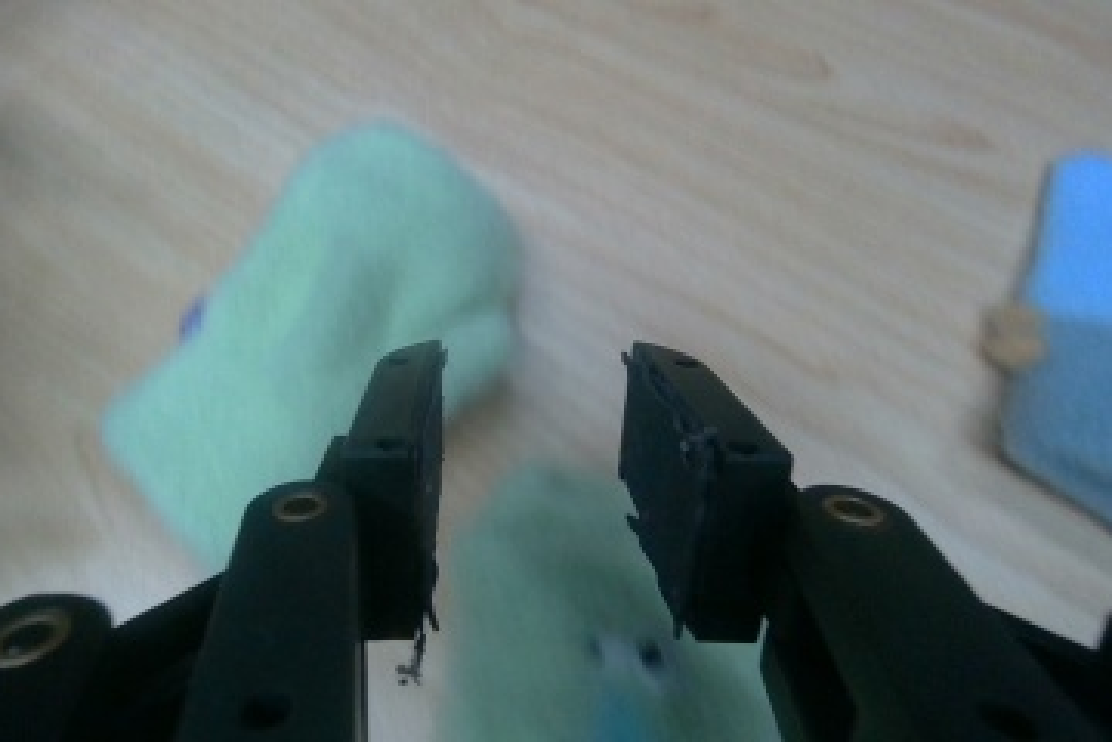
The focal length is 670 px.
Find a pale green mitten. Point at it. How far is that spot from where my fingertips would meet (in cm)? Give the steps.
Where the fingertips would meet: pixel (521, 409), depth ≈ 11.2 cm
Pale green mitten: pixel (375, 267), depth ≈ 16.1 cm
Forward = object depth − fingertip depth = 16.1 − 11.2 = 4.9 cm
Right of the fingertips ≈ -3.1 cm
Down from the fingertips ≈ -3.1 cm
Distance = √(forward² + right² + down²) = √(4.9² + (-3.1)² + (-3.1)²) = 6.6 cm
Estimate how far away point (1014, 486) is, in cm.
15.9
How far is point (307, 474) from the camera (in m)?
0.144
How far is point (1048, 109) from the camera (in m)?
0.201
